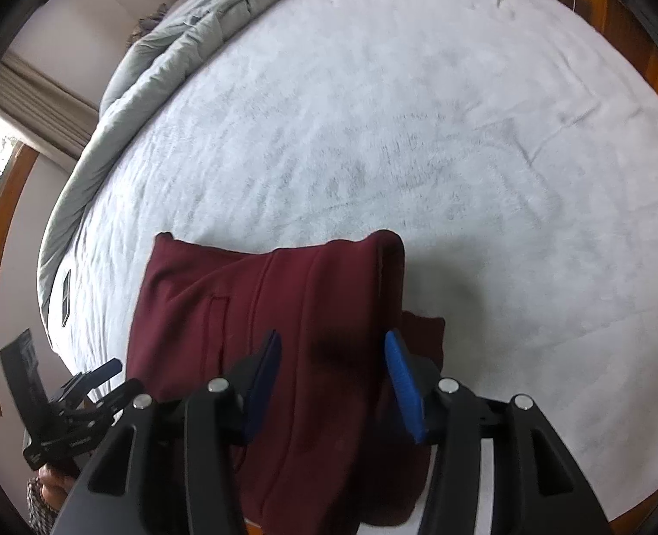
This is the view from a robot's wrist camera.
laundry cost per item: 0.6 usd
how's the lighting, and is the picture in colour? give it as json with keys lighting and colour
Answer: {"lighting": "soft daylight", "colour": true}
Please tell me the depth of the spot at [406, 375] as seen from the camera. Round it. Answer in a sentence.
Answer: The distance between the camera and the spot at [406, 375] comes out to 9cm.
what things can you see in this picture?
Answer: there's a folded dark red garment on a pale bedspread, black gripper parts with blue tips, a bit of curtain and part of someone's hand.
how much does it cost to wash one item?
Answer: it costs 0.6 usd per item.
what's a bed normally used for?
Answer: sleeping or resting on
